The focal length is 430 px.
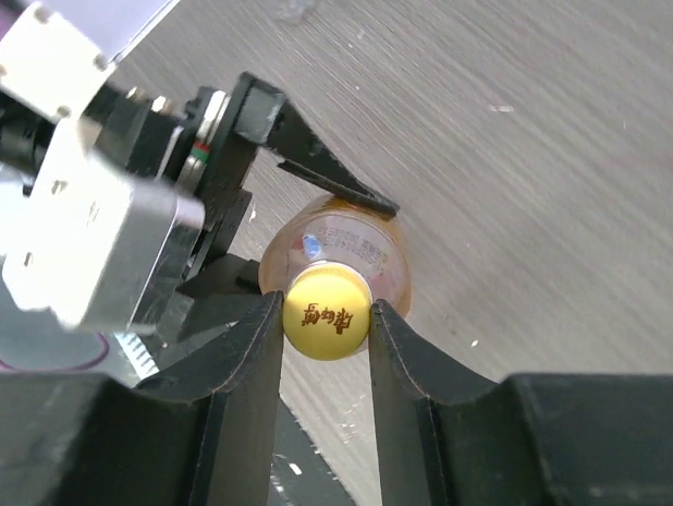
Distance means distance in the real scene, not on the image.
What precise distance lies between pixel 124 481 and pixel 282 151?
0.14 metres

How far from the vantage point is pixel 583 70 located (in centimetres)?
42.2

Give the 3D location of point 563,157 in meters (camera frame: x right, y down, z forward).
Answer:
(0.221, -0.093, 0.414)

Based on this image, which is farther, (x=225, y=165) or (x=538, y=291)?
(x=538, y=291)

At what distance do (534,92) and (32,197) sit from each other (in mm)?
453

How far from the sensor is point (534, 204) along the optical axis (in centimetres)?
41.4

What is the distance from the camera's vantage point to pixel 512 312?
0.40 m

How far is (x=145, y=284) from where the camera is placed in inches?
4.35

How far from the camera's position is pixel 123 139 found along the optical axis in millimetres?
98

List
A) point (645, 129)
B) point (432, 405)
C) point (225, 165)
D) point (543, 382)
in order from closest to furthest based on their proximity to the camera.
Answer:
point (543, 382)
point (432, 405)
point (225, 165)
point (645, 129)

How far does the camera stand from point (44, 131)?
0.16 meters

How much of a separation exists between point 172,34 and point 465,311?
0.52 metres

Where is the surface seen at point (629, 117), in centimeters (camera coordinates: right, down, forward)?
(27.9, -12.9, 40.4)

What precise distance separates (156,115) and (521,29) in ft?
1.52

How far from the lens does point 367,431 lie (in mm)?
421

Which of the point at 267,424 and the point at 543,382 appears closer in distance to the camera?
the point at 543,382

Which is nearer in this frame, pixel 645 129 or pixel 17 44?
pixel 17 44

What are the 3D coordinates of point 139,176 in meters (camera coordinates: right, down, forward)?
(-0.048, -0.019, 0.103)

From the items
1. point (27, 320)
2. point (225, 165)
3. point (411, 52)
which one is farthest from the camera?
point (27, 320)

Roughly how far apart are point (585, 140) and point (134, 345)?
1.769 ft

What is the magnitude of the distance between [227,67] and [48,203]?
0.49m

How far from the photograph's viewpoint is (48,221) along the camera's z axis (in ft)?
0.33

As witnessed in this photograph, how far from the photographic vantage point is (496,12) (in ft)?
1.50
